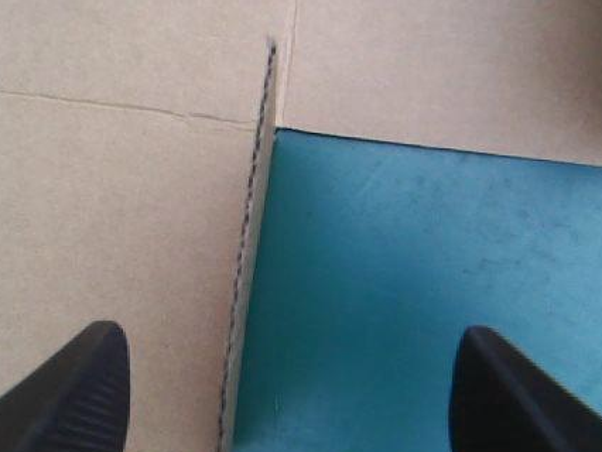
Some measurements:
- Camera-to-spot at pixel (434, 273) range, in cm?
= 20.5
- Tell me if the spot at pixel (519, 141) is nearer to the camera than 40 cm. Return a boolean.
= true
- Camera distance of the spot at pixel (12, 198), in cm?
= 22.0
